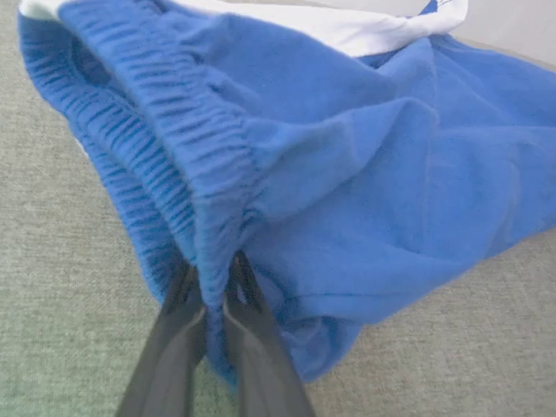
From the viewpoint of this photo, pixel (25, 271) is 4 inches away.
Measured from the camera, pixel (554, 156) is 7 inches away.
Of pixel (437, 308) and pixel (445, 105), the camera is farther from pixel (445, 105).
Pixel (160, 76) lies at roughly 3 inches from the camera.
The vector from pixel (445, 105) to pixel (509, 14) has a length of 18 inches.
